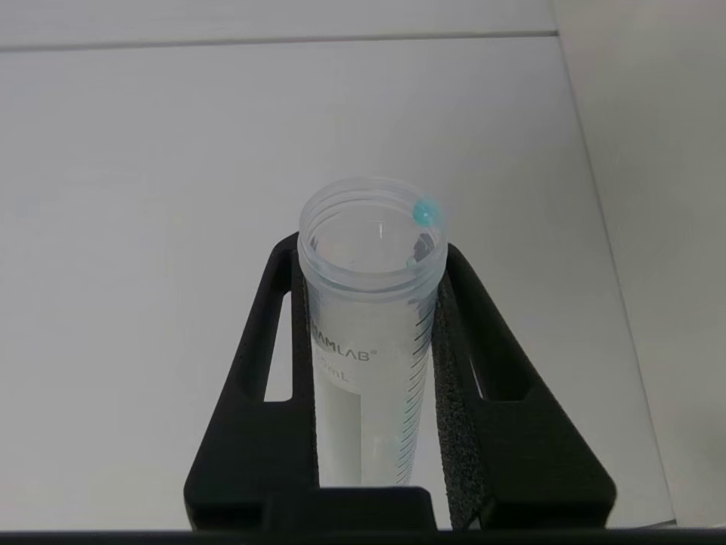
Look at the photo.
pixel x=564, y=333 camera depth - 39.0 cm
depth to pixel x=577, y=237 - 40.9 cm
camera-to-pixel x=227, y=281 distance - 34.7 cm
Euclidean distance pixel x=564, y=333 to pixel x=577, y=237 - 8.0 cm
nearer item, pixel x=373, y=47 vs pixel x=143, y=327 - pixel x=143, y=327
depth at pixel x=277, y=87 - 37.9 cm
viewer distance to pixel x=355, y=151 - 38.3 cm
